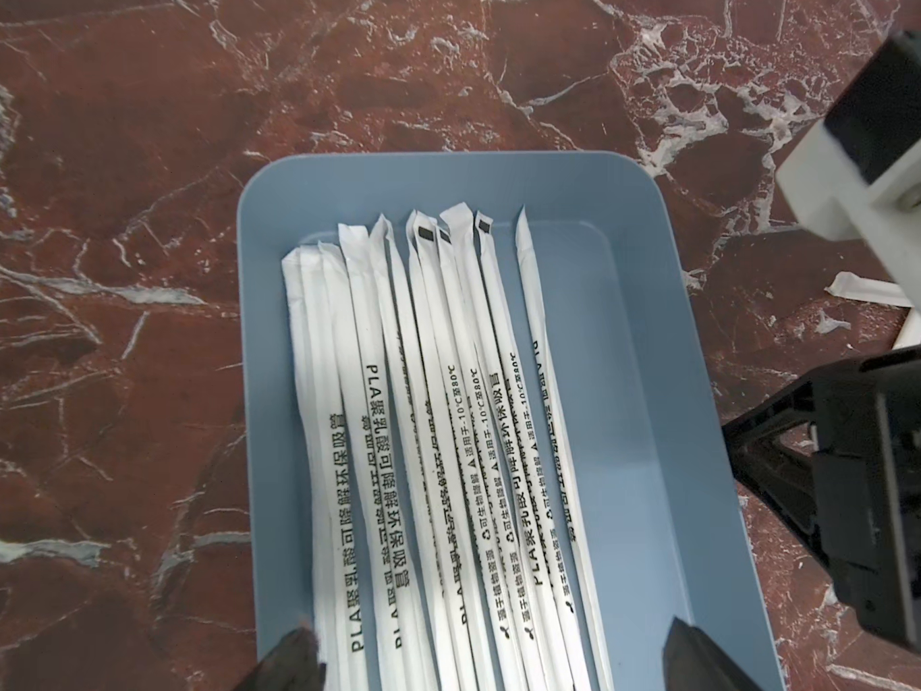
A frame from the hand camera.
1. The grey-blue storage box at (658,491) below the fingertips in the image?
no
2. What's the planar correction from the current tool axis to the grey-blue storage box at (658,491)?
right by 8.0cm / down by 5.2cm
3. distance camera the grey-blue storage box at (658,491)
22.0cm
